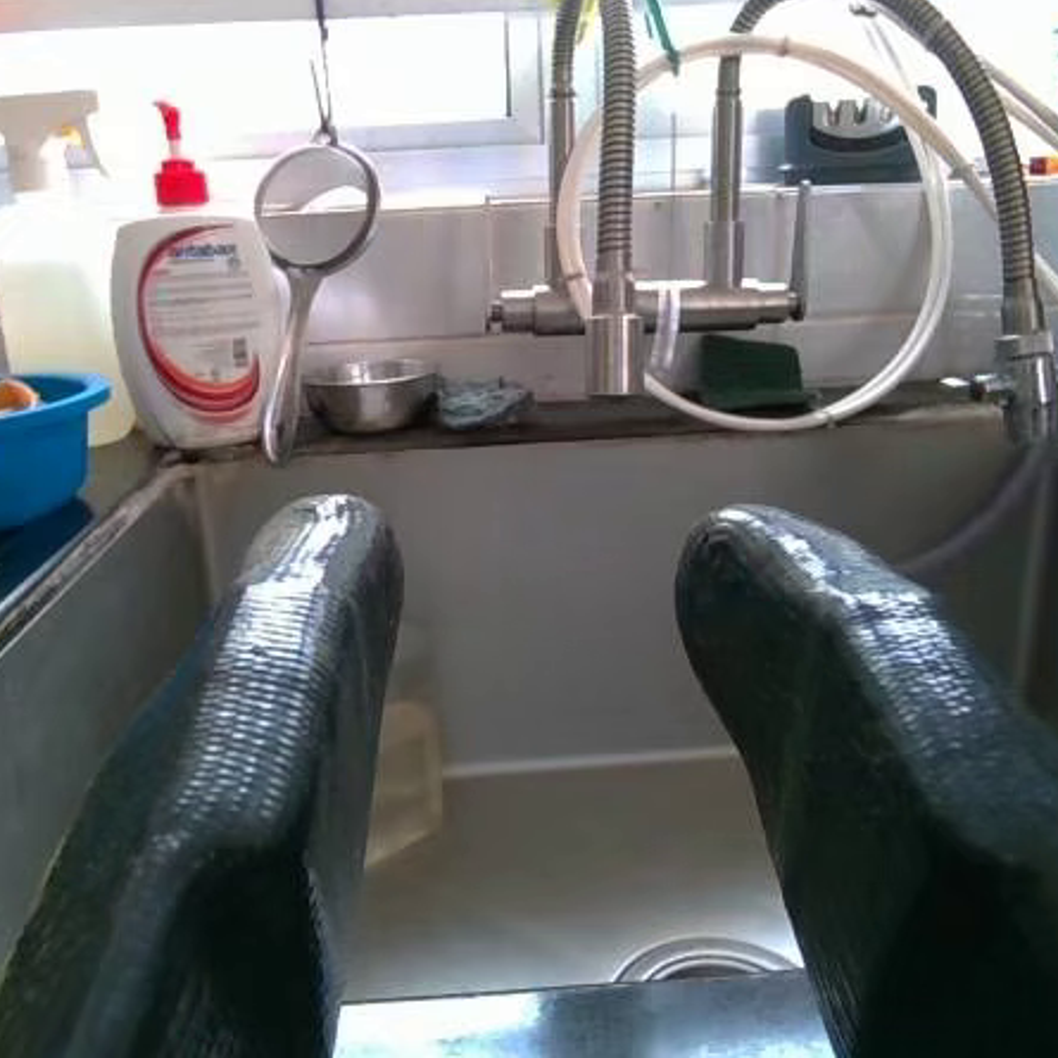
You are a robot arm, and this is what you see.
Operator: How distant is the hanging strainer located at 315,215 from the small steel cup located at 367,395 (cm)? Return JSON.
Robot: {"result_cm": 11.3}
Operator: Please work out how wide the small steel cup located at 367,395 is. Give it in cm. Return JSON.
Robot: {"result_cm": 7.7}
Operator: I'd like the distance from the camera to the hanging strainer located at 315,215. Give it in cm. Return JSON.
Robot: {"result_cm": 56.5}
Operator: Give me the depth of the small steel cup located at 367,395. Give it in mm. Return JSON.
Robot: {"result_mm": 552}
